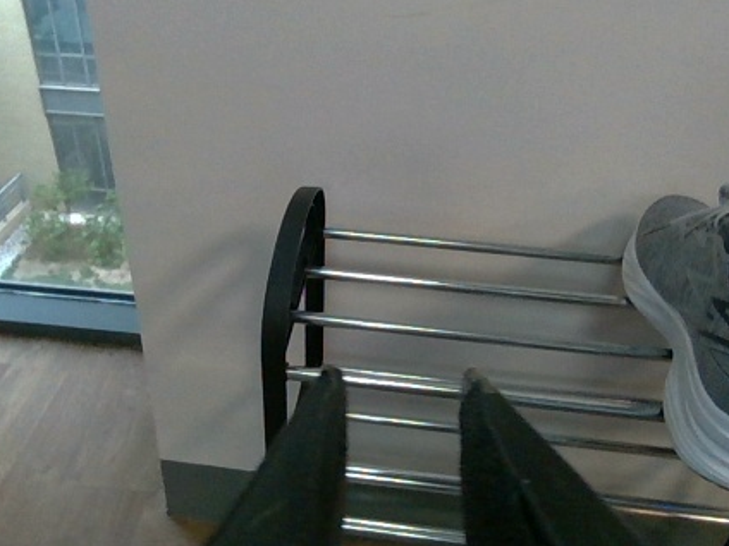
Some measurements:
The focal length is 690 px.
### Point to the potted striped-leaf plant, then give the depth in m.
Not in frame

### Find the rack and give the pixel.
(287, 253)

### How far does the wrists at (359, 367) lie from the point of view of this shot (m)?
Not found

